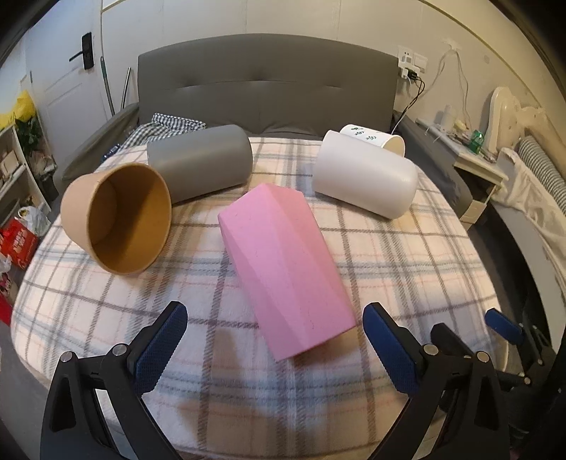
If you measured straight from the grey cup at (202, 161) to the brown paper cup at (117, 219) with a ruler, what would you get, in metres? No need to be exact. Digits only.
0.12
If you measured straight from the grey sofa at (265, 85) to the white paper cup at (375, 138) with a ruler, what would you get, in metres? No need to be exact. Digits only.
0.70
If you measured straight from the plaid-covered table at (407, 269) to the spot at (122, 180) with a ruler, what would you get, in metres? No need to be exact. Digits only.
0.28
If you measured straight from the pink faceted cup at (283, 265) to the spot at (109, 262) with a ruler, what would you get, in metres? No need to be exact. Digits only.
0.15
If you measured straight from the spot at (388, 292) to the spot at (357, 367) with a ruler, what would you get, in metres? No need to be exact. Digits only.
0.07
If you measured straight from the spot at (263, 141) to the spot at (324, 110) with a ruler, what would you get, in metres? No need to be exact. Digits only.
0.61
